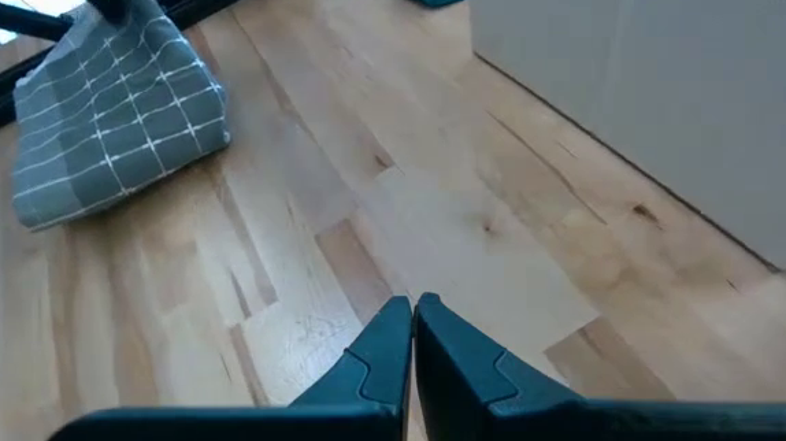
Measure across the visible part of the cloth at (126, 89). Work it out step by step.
True size ≈ 17.7 cm
Opposite edges: (19, 146), (195, 54)
Apparent size = √((195 - 19)² + (146 - 54)²) = 199 px
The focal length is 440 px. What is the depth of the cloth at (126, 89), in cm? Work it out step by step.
Depth = focal length × true size / apparent size = 440 × 17.7 / 199 = 39.1 cm
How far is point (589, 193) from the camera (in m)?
0.31
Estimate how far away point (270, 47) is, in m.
0.48
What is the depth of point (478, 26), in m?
0.38
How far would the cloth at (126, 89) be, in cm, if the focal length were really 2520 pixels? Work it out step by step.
Depth = focal length × true size / apparent size = 2520 × 17.7 / 199 = 224.1 cm
